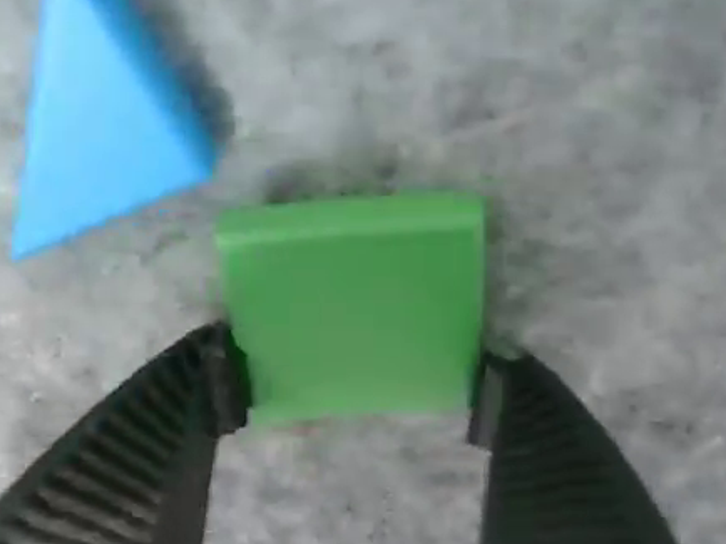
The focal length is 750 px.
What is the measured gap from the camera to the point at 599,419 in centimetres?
12.4

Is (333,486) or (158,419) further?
(333,486)

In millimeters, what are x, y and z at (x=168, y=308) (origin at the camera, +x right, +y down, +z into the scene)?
(-30, 6, 115)

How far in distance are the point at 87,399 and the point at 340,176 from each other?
58 mm

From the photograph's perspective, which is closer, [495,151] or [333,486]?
[495,151]

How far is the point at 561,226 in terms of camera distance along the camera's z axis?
10.6cm

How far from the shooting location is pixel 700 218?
0.345 ft

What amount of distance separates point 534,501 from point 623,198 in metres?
0.042

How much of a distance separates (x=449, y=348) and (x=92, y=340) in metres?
0.056

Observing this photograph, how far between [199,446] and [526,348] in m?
0.050

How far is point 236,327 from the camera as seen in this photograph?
0.348ft

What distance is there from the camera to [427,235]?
98 mm

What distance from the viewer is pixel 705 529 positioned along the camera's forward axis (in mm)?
135

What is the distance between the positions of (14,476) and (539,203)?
10.1 cm

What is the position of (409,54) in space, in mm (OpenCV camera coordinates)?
(6, -27, 94)

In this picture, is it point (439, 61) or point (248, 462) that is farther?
point (248, 462)

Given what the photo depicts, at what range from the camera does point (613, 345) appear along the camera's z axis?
0.116 metres

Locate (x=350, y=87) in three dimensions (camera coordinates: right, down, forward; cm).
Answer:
(-0.2, -2.4, 9.6)

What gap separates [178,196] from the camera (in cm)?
10.5

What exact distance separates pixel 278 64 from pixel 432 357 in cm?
4.7

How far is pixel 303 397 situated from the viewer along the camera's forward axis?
0.375ft
